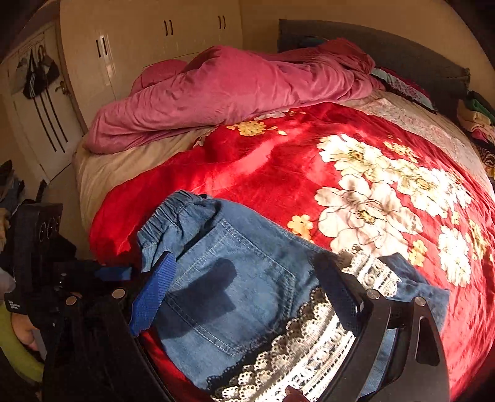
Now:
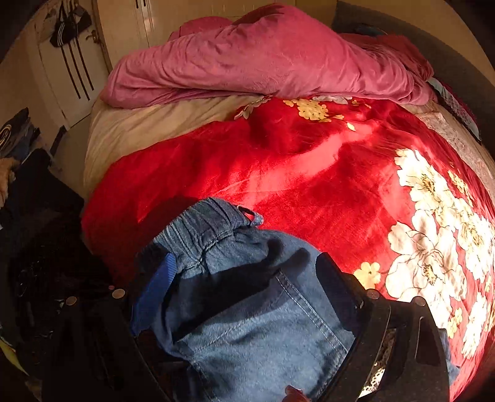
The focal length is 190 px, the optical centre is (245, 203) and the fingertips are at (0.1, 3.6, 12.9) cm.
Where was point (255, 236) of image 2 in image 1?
[206, 203]
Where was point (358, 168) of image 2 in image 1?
[284, 159]
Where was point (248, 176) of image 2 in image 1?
[205, 181]
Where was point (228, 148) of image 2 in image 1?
[190, 168]
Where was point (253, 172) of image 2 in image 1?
[207, 178]
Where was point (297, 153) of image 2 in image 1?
[236, 160]
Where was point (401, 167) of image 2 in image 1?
[323, 149]
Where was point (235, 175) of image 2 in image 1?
[196, 183]
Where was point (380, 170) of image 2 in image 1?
[302, 156]
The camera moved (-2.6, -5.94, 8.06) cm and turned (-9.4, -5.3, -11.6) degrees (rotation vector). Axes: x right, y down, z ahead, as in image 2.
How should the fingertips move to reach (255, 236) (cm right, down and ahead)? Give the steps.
Same point in image 1: (206, 203)
Lens distortion: small
With the camera's turn undone = (206, 203) rotated by (9.4, 5.3, 11.6) degrees = (227, 166)
Disparity in y = 166 - 236 = -70 px
Pixels from centre = 166 - 203 = -37 px
Depth = (focal length * move down - pixels from centre * move ahead) / disparity = (190 * (-5.94) - (-37) * 8.06) / (-70) = (-1128.6 - (-298.22)) / (-70) = -830.38 / (-70) = 11.9 cm
Right of the camera = (x - centre x) * depth / focal length = (255 - 245) * 11.9 / 190 = 0.6 cm
Down from the camera = (y - centre y) * depth / focal length = (236 - 203) * 11.9 / 190 = 2.1 cm
Offset = (right, down, depth) - fingertips = (0.6, 2.1, 11.9) - (0.1, 3.6, 12.9) = (0.5, -1.5, -1.0) cm
Is that point where the fingertips would close? maybe
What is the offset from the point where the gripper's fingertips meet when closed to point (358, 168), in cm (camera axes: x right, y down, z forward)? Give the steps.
Same point in image 1: (284, 159)
Lens distortion: too large to triangulate
Estimated depth: about 19.7 cm
Right of the camera: about 13.6 cm
Down from the camera: about -4.3 cm
Offset = (right, down, depth) - fingertips = (13.6, -4.3, 19.7) - (0.1, 3.6, 12.9) = (13.5, -7.9, 6.8) cm
Is that point where the fingertips would close? no
